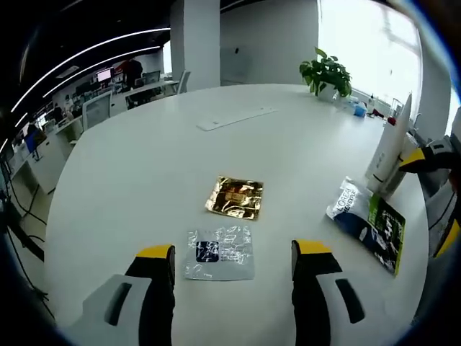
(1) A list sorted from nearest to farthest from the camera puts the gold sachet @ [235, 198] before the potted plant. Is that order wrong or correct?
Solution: correct
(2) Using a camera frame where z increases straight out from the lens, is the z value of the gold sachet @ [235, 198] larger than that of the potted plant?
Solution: no
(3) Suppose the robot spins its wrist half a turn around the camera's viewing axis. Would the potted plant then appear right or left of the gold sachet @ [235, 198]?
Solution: left
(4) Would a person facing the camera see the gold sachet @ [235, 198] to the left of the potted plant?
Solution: no
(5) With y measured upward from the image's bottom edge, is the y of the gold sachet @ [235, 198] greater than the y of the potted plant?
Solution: no
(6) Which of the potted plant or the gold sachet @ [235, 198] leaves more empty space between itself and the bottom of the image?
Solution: the potted plant
